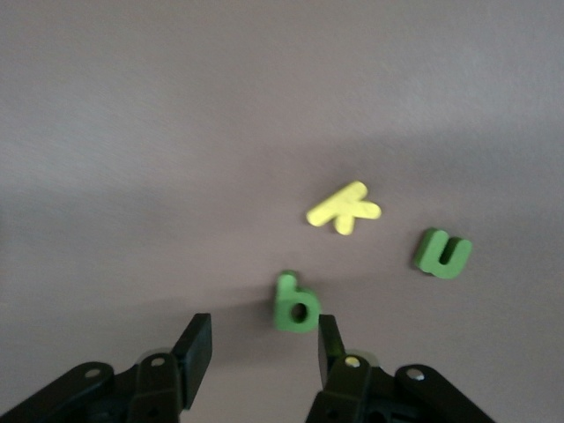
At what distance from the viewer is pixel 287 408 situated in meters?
0.20

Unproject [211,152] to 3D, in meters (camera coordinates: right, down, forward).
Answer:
(-0.038, -0.033, 0.176)

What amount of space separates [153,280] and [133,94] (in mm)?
98

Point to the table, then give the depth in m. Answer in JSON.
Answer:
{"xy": [176, 133], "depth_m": 0.174}

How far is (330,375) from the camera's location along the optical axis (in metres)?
0.11

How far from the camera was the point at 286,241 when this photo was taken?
7.29 inches

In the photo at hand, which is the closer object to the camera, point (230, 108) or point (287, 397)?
point (230, 108)

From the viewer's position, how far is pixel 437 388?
10.0cm

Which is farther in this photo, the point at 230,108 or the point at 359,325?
the point at 359,325

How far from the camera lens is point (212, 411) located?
201 millimetres

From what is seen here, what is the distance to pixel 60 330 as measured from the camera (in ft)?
0.62

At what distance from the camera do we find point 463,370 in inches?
7.92

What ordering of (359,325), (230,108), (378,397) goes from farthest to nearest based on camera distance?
(359,325), (230,108), (378,397)

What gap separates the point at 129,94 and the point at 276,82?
74 mm

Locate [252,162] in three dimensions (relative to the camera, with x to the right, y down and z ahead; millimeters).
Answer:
(-17, -27, 177)

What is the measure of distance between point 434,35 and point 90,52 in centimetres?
17.0

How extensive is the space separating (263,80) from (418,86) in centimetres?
7.8

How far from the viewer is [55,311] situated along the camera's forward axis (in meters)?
0.19
